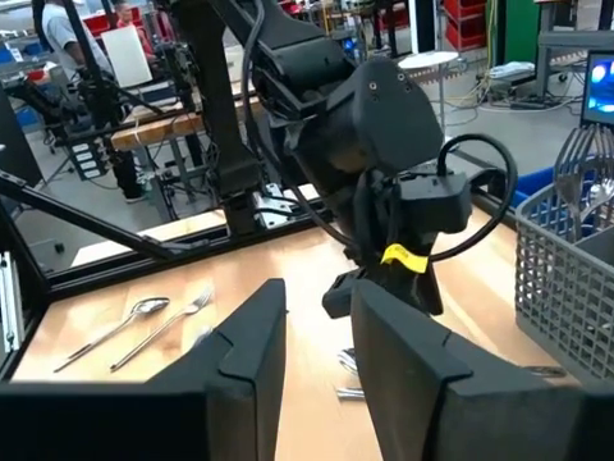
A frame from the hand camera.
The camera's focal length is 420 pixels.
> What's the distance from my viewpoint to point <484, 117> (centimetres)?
350.7cm
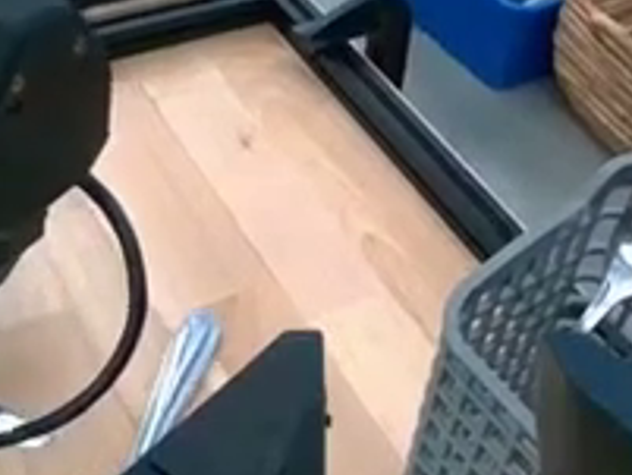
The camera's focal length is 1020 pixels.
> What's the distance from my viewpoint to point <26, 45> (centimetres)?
26.6cm
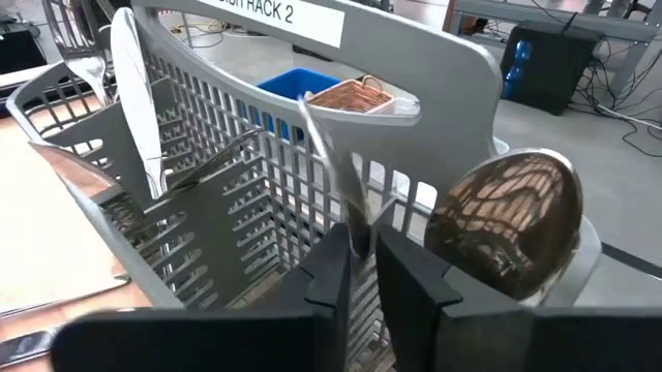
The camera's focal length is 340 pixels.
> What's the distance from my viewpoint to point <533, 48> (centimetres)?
210.2cm
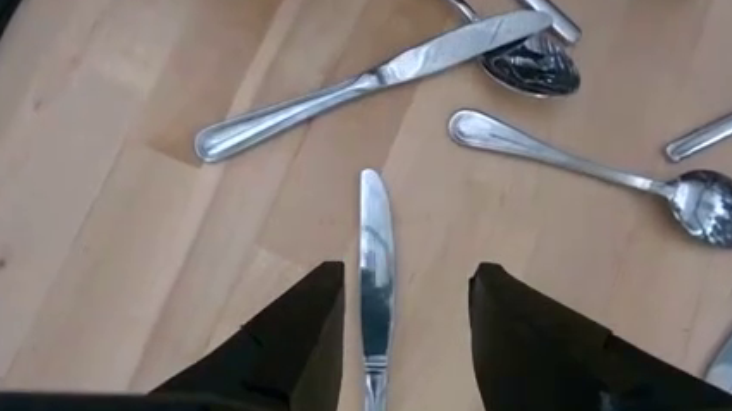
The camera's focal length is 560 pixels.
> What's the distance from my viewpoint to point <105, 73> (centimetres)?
31.7cm
